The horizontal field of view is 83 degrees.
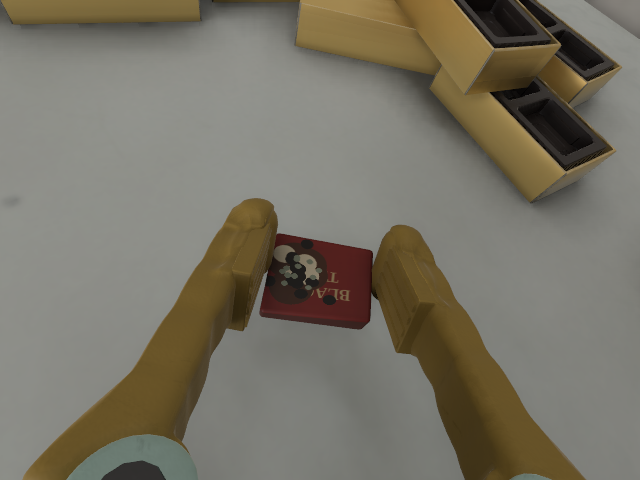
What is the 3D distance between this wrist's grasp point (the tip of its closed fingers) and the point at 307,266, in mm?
10

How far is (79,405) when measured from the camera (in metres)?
0.15

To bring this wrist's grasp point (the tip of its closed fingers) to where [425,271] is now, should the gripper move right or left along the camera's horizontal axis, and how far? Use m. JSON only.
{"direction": "right", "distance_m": 0.032}

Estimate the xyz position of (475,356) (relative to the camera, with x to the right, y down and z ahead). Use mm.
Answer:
(38, 29, 89)

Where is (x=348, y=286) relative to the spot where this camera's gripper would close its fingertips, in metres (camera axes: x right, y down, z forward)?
(0.008, 0.014, -0.003)

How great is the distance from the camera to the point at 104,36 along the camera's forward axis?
0.26m

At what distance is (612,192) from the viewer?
28.3 cm

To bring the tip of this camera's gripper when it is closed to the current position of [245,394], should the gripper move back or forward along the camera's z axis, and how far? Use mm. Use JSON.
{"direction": "forward", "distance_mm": 29}

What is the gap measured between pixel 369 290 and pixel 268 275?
38 mm

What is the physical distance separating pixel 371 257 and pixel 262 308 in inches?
1.81

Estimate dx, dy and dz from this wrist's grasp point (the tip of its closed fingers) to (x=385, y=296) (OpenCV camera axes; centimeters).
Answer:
(2.1, 1.7, -0.9)

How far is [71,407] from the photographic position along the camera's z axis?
15.0cm

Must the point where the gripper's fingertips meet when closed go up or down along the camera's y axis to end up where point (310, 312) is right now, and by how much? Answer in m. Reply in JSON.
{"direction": "down", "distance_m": 0.022}

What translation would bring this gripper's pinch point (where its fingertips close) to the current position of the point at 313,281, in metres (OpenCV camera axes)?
(-0.005, 0.012, -0.003)

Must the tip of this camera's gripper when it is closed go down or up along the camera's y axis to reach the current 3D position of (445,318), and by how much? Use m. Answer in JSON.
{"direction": "down", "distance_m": 0.018}

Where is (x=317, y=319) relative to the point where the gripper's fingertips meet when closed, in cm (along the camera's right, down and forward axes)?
(-0.3, 2.5, -0.8)

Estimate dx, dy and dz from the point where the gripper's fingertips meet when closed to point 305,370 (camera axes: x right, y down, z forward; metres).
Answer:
(-0.009, 0.060, 0.039)

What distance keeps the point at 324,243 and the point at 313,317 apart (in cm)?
3.0

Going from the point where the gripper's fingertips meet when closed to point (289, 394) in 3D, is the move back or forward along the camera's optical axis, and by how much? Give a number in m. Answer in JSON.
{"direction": "forward", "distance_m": 0.033}

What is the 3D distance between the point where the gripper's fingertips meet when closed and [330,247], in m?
0.006
